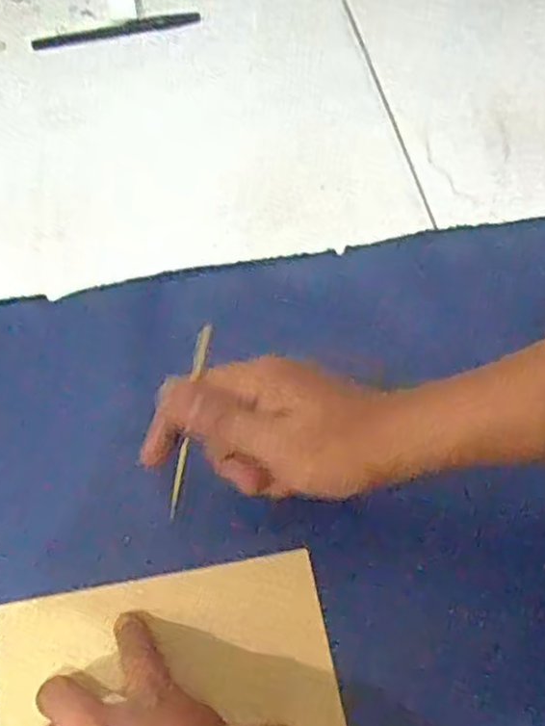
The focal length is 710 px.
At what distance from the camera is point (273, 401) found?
339mm

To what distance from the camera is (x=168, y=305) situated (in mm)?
512

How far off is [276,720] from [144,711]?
97 millimetres

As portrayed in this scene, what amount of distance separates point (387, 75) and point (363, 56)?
0.029 meters

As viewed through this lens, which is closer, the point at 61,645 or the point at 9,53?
the point at 61,645

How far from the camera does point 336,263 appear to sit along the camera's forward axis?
52.4 centimetres

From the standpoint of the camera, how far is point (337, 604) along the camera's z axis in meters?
0.406

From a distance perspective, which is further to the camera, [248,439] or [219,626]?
[219,626]

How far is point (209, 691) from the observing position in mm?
368

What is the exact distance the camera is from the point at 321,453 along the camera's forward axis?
0.334 m

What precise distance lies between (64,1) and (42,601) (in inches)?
21.47

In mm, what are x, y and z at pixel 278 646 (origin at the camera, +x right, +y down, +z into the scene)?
(3, 159, 378)

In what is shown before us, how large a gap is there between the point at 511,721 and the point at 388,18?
1.907 ft

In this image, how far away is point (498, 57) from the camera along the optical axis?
63.4 cm

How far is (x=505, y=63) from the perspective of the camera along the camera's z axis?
63.0 cm

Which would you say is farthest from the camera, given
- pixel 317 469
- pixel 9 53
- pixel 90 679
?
pixel 9 53

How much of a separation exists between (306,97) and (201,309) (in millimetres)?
271

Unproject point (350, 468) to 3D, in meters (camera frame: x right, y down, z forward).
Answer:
(0.037, 0.052, 0.334)

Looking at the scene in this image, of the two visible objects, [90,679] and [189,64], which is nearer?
[90,679]

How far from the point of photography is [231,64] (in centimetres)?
67.8

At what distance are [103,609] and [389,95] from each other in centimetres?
47.8

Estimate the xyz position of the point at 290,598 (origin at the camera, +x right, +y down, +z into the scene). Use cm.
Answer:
(1.0, 13.7, 39.4)

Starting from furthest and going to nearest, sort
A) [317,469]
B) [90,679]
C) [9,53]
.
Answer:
[9,53], [90,679], [317,469]
